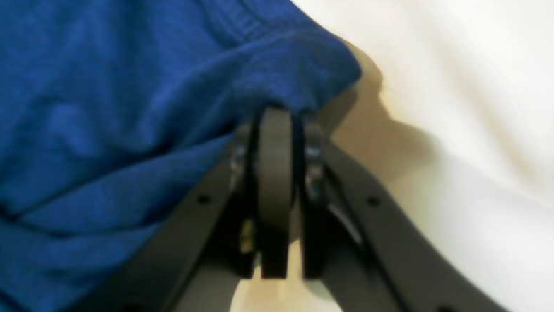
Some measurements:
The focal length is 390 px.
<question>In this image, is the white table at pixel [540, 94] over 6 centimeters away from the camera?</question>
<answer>Yes</answer>
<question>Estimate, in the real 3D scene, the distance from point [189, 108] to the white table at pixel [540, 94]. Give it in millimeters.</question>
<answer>118 millimeters</answer>
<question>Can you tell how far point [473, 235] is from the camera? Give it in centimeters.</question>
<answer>13.9 centimeters</answer>
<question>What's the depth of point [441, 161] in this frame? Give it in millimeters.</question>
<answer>137 millimeters</answer>
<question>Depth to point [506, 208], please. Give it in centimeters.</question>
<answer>13.2 centimeters</answer>
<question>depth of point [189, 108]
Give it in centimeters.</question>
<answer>14.6 centimeters</answer>
